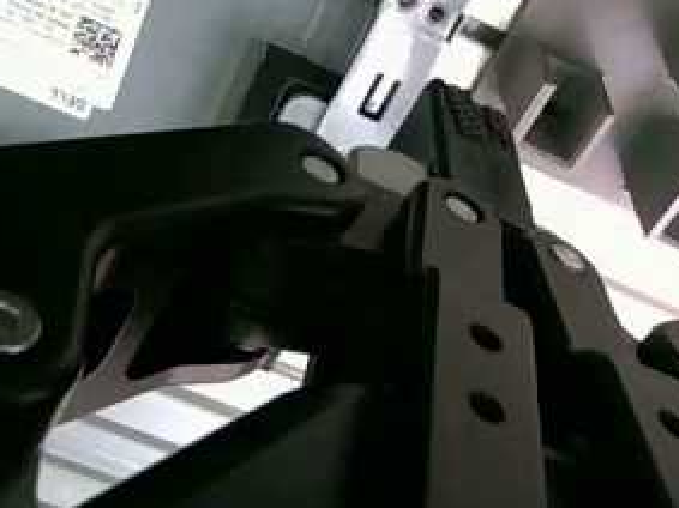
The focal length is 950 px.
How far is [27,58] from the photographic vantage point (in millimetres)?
219

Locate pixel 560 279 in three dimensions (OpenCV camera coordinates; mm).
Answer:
(28, 3, 120)

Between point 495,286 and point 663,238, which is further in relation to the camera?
point 663,238

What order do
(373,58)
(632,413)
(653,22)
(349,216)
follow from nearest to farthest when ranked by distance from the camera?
(632,413), (349,216), (373,58), (653,22)

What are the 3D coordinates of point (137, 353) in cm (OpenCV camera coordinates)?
(-2.3, 1.1, 11.0)

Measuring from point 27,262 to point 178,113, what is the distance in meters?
0.144

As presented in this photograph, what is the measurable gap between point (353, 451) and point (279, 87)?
13.6 cm

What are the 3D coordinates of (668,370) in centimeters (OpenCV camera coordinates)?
(4.0, 1.4, 11.5)

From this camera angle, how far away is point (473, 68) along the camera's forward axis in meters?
0.380

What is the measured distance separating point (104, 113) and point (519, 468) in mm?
170

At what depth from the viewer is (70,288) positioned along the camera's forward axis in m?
0.084

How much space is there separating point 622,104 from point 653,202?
0.138 feet

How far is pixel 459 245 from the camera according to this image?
11.1cm

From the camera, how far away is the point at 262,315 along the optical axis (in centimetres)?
11.7

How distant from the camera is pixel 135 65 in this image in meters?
0.218

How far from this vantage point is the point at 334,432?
0.085m

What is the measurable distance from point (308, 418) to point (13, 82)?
0.541 feet

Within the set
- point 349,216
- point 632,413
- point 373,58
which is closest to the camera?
point 632,413

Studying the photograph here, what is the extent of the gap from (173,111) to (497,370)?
150mm

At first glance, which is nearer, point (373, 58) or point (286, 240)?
point (286, 240)

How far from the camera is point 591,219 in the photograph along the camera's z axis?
16.47 inches

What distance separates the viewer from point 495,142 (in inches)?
6.07
